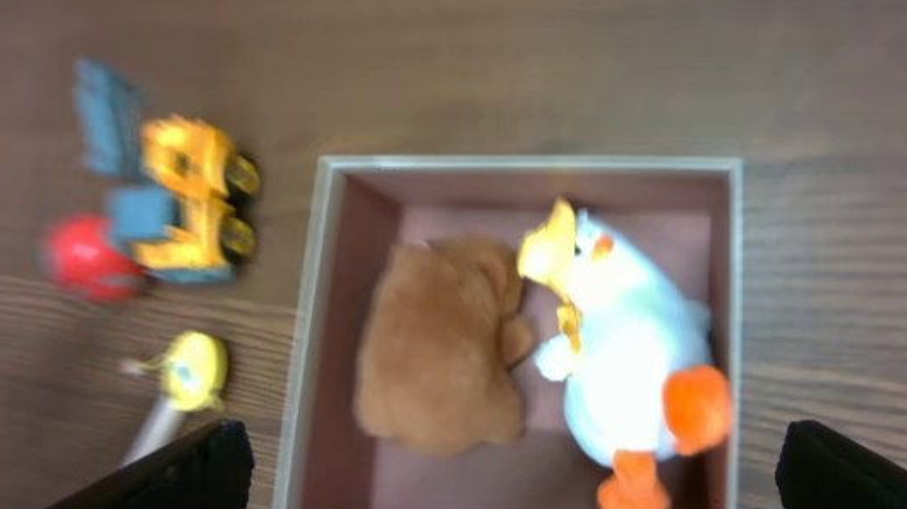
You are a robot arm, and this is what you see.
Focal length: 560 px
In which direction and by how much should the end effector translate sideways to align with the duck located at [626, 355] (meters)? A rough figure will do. 0.05 right
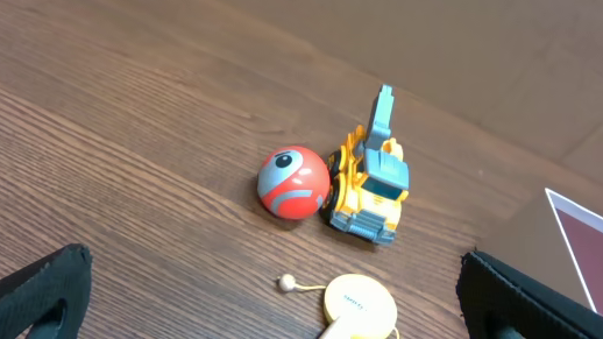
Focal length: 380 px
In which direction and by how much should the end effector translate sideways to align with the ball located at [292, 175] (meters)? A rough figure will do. 0.01 right
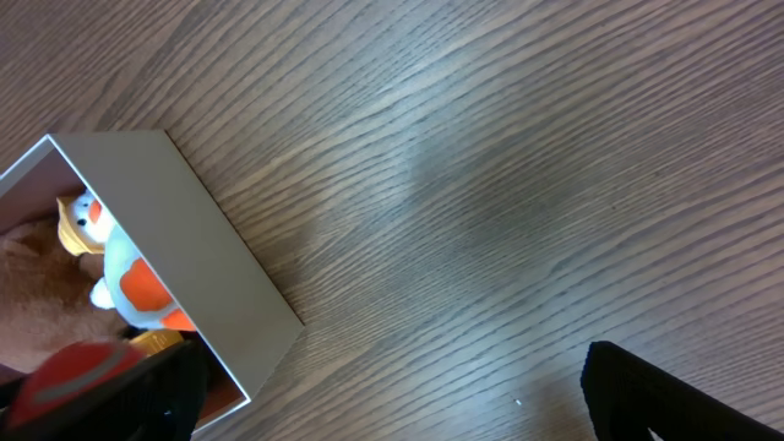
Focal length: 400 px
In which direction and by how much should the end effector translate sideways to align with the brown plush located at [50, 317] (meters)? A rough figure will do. 0.24 left
